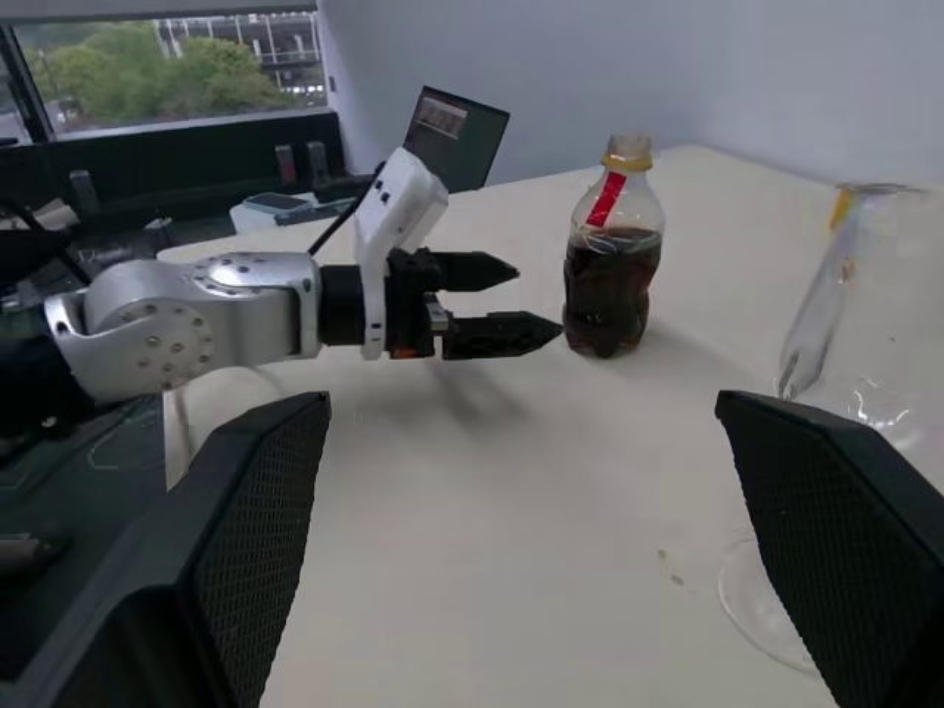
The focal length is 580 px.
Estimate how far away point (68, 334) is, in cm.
27.5
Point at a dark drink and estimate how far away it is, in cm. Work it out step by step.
Location: (608, 283)
Edges: (566, 287), (648, 296)
Apparent span = sqrt((648 - 566)^2 + (296 - 287)^2) = 82 px
True span: about 5.7 cm
Distance from the camera = focal length * true span / apparent span = 580 * 5.7 / 82 = 40.3 cm
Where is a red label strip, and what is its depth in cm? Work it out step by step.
Location: (605, 205)
Edges: (593, 227), (619, 173)
Apparent span = sqrt((619 - 593)^2 + (227 - 173)^2) = 60 px
True span: about 3.6 cm
Distance from the camera = focal length * true span / apparent span = 580 * 3.6 / 60 = 34.8 cm
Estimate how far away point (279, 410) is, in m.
0.086
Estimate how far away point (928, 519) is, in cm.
6.1
